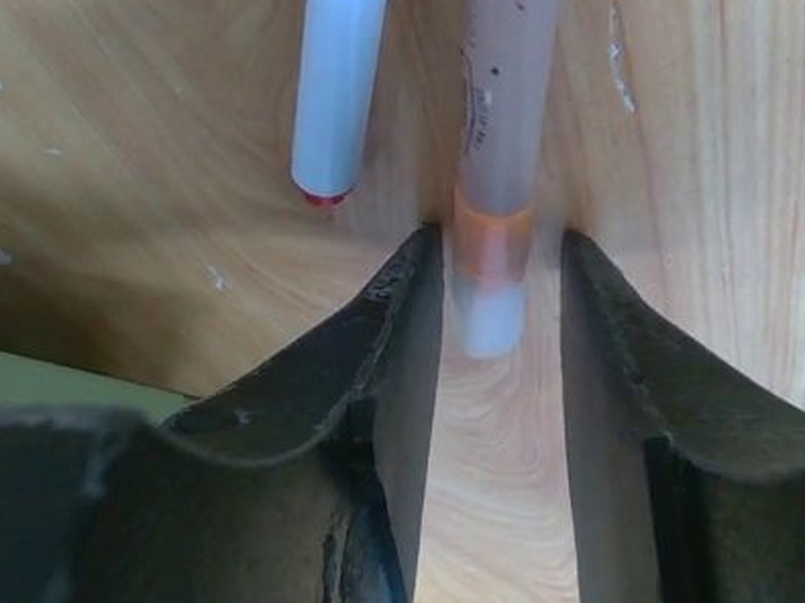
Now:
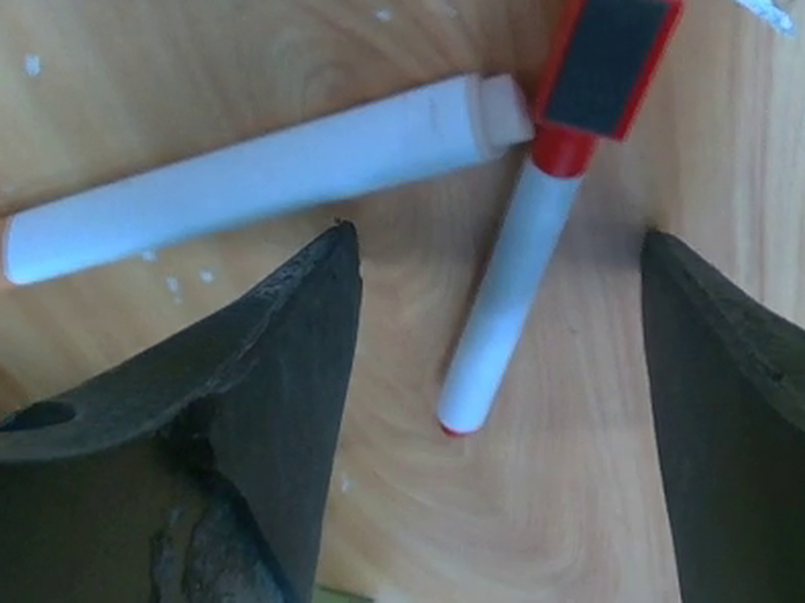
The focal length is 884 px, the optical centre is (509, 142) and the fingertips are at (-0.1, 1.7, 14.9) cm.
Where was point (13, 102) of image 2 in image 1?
out of view
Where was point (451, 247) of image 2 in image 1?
out of view
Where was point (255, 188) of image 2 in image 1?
out of view
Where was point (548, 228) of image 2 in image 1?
out of view
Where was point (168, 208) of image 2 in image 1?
out of view
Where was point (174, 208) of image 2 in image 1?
out of view
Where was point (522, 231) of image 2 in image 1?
out of view
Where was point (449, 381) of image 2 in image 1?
[300, 126]
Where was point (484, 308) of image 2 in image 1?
[318, 3]
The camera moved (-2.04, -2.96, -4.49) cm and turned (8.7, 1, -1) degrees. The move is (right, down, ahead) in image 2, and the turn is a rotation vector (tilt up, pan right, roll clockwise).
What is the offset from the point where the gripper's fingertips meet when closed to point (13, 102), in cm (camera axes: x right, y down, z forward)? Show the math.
Same point in image 1: out of view, so can't triangulate
Depth by eye ≈ 14.0 cm
Right of the camera = (x − centre x) × depth / focal length = (13 − 509) × 14.0 / 884 = -7.9 cm
Down from the camera = (y − centre y) × depth / focal length = (102 − 142) × 14.0 / 884 = -0.6 cm
From the fingertips = (right, down, depth) − fingertips = (-7.9, -0.6, 14.0) − (-0.1, 1.7, 14.9) = (-7.8, -2.3, -0.9) cm
Between the fingers? no
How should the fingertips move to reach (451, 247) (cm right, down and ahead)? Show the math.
Same point in image 1: out of view, so can't triangulate
Depth by eye ≈ 15.3 cm
Right of the camera = (x − centre x) × depth / focal length = (451 − 509) × 15.3 / 884 = -1.0 cm
Down from the camera = (y − centre y) × depth / focal length = (247 − 142) × 15.3 / 884 = 1.8 cm
From the fingertips = (right, down, depth) − fingertips = (-1.0, 1.8, 15.3) − (-0.1, 1.7, 14.9) = (-0.9, 0.1, 0.4) cm
Between the fingers? yes
